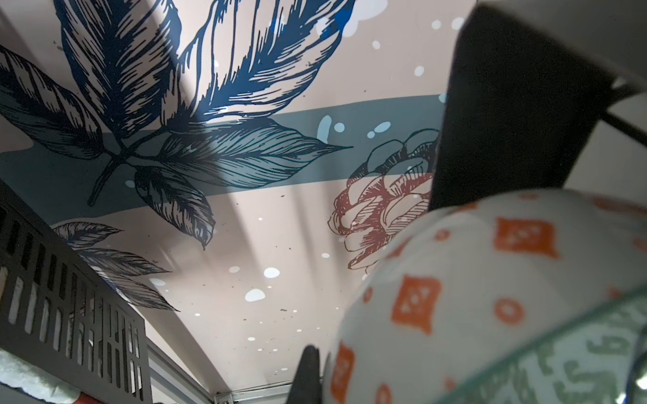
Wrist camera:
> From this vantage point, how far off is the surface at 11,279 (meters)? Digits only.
0.225
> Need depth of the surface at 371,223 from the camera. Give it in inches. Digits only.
15.5
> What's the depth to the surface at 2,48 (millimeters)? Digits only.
231
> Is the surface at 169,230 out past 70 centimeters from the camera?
No
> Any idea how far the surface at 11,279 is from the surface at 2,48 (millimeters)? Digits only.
157
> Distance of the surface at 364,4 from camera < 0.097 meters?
No
